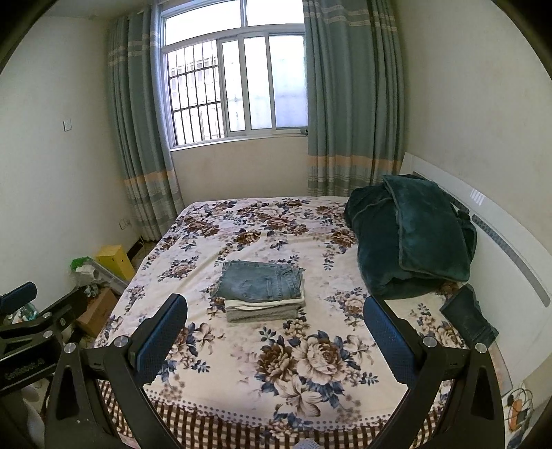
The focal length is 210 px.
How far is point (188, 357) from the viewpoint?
0.653 metres

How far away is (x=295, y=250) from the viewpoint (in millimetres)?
1180

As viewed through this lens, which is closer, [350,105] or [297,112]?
[350,105]

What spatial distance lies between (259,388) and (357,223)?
3.002ft

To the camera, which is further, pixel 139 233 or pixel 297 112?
pixel 139 233

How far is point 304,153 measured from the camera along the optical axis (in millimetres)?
1761

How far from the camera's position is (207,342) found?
0.715 meters

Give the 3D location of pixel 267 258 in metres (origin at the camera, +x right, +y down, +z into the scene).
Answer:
(-0.031, 0.130, 1.128)

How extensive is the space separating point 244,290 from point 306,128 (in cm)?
157.9

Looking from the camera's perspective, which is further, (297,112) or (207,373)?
(297,112)

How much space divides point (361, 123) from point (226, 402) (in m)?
1.982

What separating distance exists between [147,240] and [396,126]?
291.3 cm

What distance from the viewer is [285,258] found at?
112.5 centimetres

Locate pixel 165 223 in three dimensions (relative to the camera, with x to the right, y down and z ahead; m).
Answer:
(-1.179, -0.118, 2.119)

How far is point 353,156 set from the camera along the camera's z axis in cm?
167.2

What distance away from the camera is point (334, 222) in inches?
54.02

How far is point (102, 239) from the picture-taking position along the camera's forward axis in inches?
63.82
